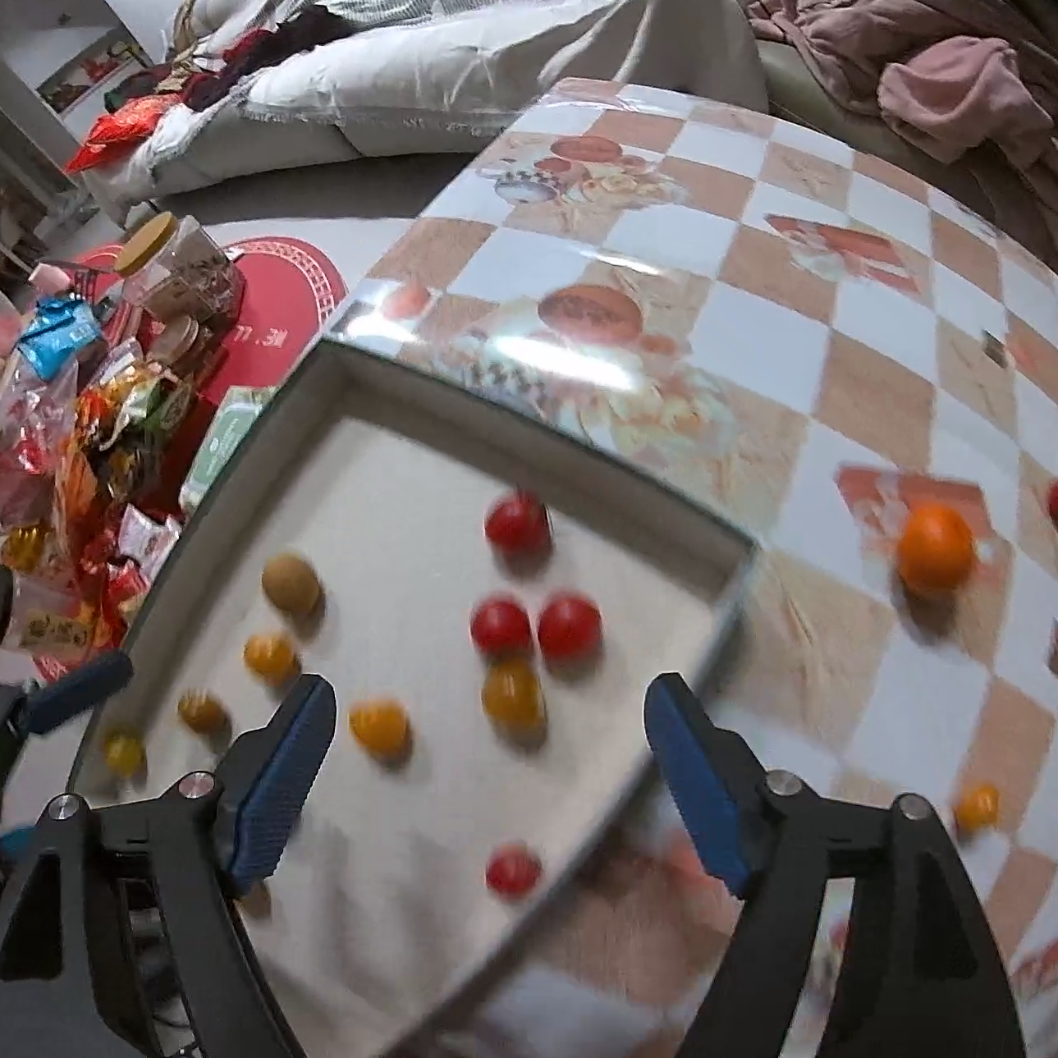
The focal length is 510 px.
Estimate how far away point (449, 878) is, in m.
0.163
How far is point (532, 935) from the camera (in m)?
0.152
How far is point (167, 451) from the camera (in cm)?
45.7
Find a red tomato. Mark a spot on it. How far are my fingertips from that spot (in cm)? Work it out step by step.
Where the fingertips would meet: at (492, 690), depth: about 12.9 cm
Red tomato: at (571, 622), depth: about 16.4 cm
Forward = object depth - fingertip depth = 16.4 - 12.9 = 3.5 cm
Right of the fingertips: about 2.6 cm
Down from the fingertips: about -1.3 cm
Distance = sqrt(forward^2 + right^2 + down^2) = sqrt(3.5^2 + 2.6^2 + (-1.3)^2) = 4.5 cm
